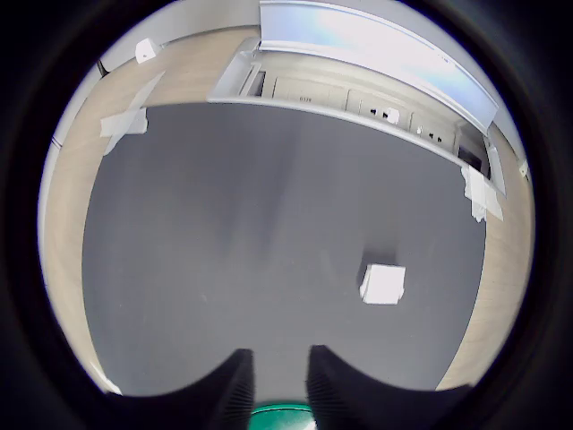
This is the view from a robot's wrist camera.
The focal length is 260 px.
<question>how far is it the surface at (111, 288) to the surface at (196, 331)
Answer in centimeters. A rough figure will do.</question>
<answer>They're about 9 cm apart.</answer>
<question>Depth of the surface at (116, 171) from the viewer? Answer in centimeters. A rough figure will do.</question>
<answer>It's roughly 17 cm from the lens.</answer>
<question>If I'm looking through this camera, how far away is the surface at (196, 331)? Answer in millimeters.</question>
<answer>It's roughly 145 mm from the lens.</answer>
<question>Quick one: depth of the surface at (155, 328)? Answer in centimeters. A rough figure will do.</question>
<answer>14 cm or so.</answer>
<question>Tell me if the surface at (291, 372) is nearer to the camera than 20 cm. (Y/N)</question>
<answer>Y</answer>
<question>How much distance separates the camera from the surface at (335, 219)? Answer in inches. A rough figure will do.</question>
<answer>Around 6 in.</answer>
